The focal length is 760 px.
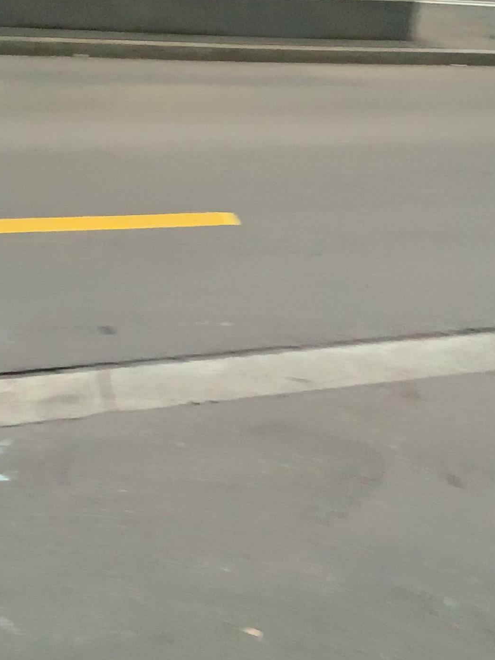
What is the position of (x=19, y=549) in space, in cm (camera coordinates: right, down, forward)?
(-52, 50, 175)

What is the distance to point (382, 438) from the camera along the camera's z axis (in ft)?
7.30

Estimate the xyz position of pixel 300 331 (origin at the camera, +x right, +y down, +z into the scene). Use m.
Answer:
(0.20, 0.01, 2.88)

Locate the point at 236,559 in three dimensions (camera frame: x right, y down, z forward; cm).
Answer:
(-2, 53, 178)

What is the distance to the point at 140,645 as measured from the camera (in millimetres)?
1563

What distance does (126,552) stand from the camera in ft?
5.80

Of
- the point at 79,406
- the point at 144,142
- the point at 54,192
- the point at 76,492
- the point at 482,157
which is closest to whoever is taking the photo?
the point at 76,492

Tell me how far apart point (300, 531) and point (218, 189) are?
8.26 feet

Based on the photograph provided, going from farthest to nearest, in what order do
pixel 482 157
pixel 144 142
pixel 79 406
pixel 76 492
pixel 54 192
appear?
pixel 482 157 → pixel 144 142 → pixel 54 192 → pixel 79 406 → pixel 76 492

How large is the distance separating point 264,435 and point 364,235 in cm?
178

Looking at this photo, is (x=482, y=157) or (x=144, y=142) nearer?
(x=144, y=142)

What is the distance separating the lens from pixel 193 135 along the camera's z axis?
4744mm

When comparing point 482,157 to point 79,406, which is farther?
point 482,157

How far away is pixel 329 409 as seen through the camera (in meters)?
2.34

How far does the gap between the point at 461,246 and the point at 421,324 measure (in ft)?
2.90

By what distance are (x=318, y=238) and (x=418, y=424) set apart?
152 cm

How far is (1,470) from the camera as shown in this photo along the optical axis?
1981 millimetres

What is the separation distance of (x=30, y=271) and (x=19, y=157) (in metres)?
1.35

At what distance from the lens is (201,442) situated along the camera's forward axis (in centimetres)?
215

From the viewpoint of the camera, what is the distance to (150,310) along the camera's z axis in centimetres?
295

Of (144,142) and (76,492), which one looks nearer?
(76,492)

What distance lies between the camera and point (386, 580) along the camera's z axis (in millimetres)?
1757

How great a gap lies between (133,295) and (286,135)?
227 cm
